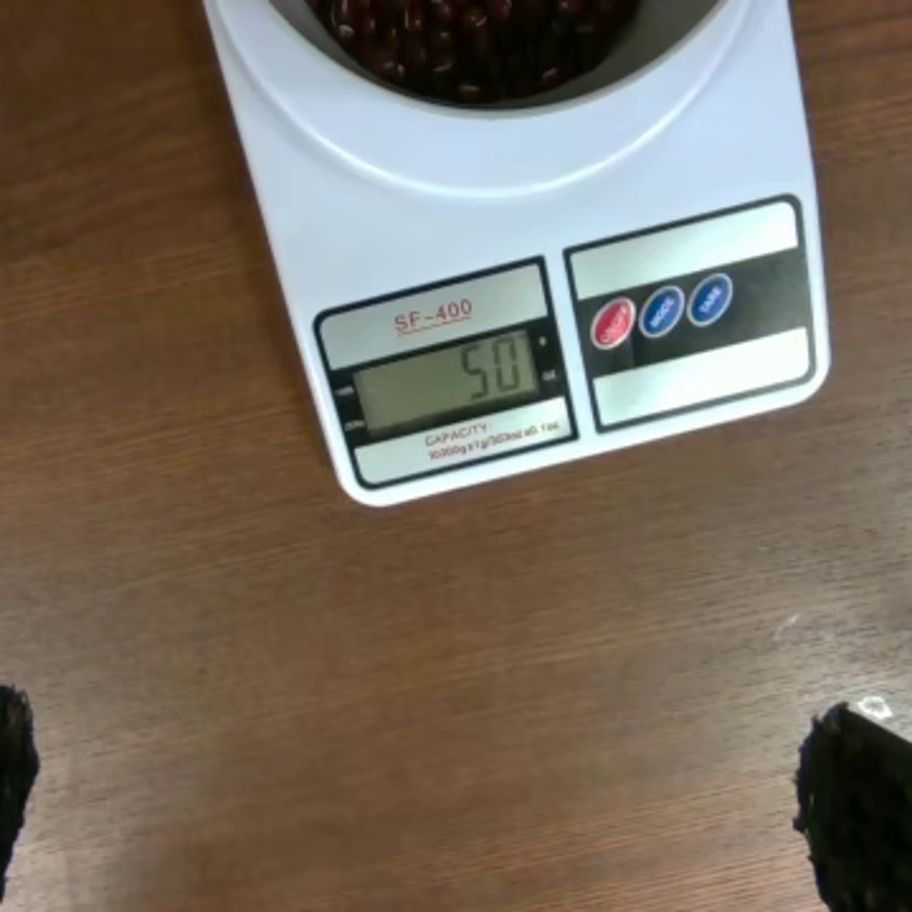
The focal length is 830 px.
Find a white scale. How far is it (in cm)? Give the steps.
Pixel: (551, 262)
Edges: (277, 258), (807, 130)
Size in the image = √((807 - 277)² + (258 - 130)²) = 545 px
Physical size ≈ 15.2 cm
Distance = focal length · physical size / size in the image = 830 · 15.2 / 545 = 23.1 cm
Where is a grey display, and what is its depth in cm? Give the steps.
Pixel: (477, 376)
Edges: (363, 404), (530, 362)
Size in the image = √((530 - 363)² + (404 - 362)²) = 172 px
Physical size ≈ 5.1 cm
Distance = focal length · physical size / size in the image = 830 · 5.1 / 172 = 24.6 cm
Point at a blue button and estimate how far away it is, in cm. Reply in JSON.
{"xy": [715, 292], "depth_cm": 23.8}
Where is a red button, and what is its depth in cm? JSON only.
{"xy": [614, 320], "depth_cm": 23.9}
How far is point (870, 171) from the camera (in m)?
0.25
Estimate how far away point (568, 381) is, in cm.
24.4
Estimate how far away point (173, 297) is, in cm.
25.5
